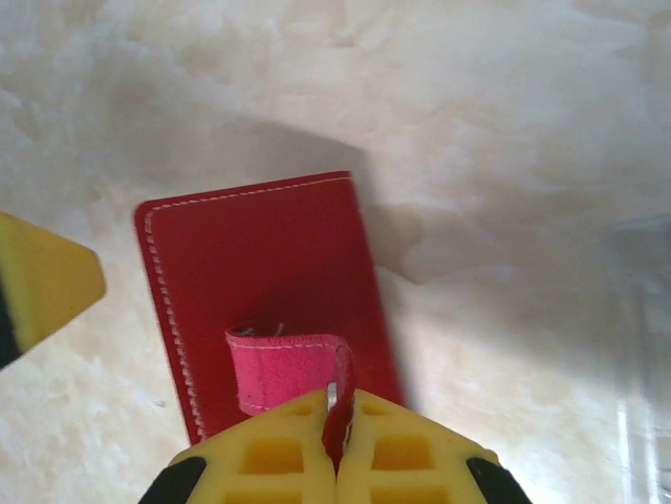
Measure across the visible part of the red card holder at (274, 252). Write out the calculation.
Real span: about 7.4 cm
Opposite edges: (161, 329), (376, 279)
Span in pixels = sqrt((376 - 161)^2 + (329 - 279)^2) = 221 px
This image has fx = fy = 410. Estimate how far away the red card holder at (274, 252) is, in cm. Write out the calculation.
Depth = focal length * real span / span in pixels = 410 * 7.4 / 221 = 13.7 cm
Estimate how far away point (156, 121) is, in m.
0.19
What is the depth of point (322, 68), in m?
0.16
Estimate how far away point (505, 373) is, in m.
0.14
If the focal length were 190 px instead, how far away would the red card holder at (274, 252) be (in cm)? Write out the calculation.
Depth = focal length * real span / span in pixels = 190 * 7.4 / 221 = 6.4 cm
